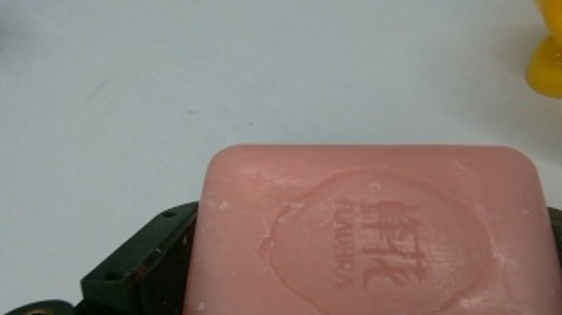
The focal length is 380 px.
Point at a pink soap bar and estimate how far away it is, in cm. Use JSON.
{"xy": [376, 279], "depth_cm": 7.3}
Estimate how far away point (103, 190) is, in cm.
18.6
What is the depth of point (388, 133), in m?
0.173
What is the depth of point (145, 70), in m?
0.223
